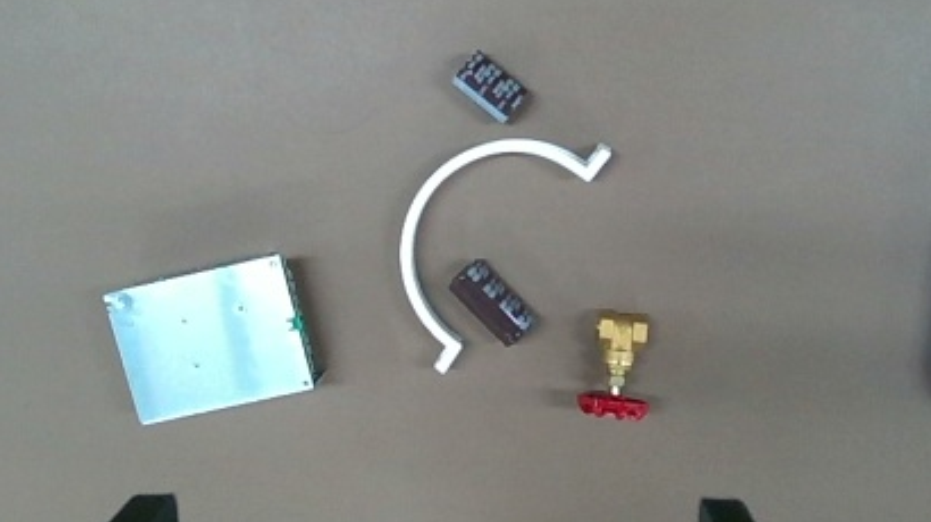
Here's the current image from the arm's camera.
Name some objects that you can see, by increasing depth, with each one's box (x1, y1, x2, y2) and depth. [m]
1. white curved plastic part: [400, 138, 613, 374]; 0.613 m
2. silver metal box: [104, 254, 322, 424]; 0.617 m
3. black capacitor: [450, 259, 536, 347]; 0.620 m
4. brass valve: [597, 311, 649, 395]; 0.625 m

